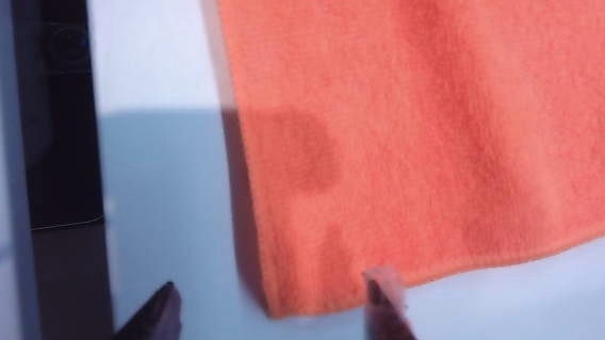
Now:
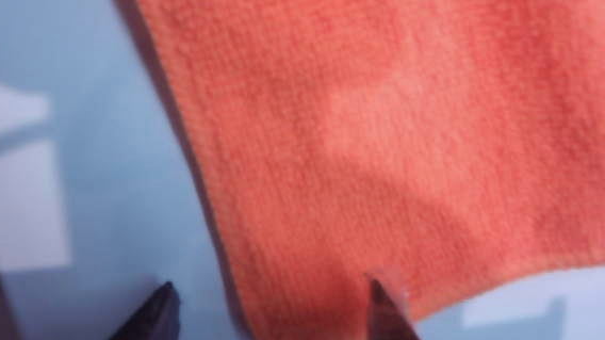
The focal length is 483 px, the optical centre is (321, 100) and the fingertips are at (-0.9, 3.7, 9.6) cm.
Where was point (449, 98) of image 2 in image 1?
[405, 138]
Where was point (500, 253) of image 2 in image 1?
[439, 252]
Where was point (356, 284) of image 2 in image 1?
[339, 265]
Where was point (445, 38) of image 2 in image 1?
[404, 99]
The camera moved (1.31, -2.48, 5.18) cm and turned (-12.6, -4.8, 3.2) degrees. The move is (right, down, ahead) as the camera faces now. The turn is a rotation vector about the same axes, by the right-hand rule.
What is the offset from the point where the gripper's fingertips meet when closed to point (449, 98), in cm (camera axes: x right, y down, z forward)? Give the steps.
Match in image 1: (405, 138)
Lens distortion: small
Without the rotation = (405, 138) rotated by (12.6, 4.8, -3.2) degrees = (447, 25)
Disparity in y = 25 − 98 = -73 px
Pixels from centre = 25 − 100 = -75 px
Depth = (focal length × move down − pixels from centre × move ahead) ÷ disparity = (483 × (-2.48) − (-75) × 5.18) ÷ (-73) = (-1197.84 − (-388.5)) ÷ (-73) = -809.34 ÷ (-73) = 11.1 cm
Right of the camera = (x − centre x) × depth ÷ focal length = (449 − 321) × 11.1 ÷ 483 = 2.9 cm
Down from the camera = (y − centre y) × depth ÷ focal length = (98 − 100) × 11.1 ÷ 483 = 0.0 cm
Offset = (right, down, depth) − fingertips = (2.9, 0.0, 11.1) − (-0.9, 3.7, 9.6) = (3.8, -3.7, 1.5) cm
Is that point where the fingertips would close? no
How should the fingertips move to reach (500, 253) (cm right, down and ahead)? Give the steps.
Match in image 1: (439, 252)
Lens distortion: small
Without the rotation = (439, 252) rotated by (12.6, 4.8, -3.2) degrees = (482, 136)
Disparity in y = 136 − 253 = -117 px
Pixels from centre = 136 − 100 = 36 px
Depth = (focal length × move down − pixels from centre × move ahead) ÷ disparity = (483 × (-2.48) − 36 × 5.18) ÷ (-117) = (-1197.84 − 186.48) ÷ (-117) = -1384.32 ÷ (-117) = 11.8 cm
Right of the camera = (x − centre x) × depth ÷ focal length = (500 − 321) × 11.8 ÷ 483 = 4.4 cm
Down from the camera = (y − centre y) × depth ÷ focal length = (253 − 100) × 11.8 ÷ 483 = 3.7 cm
Offset = (right, down, depth) − fingertips = (4.4, 3.7, 11.8) − (-0.9, 3.7, 9.6) = (5.3, 0.0, 2.2) cm
Is that point where the fingertips would close? no
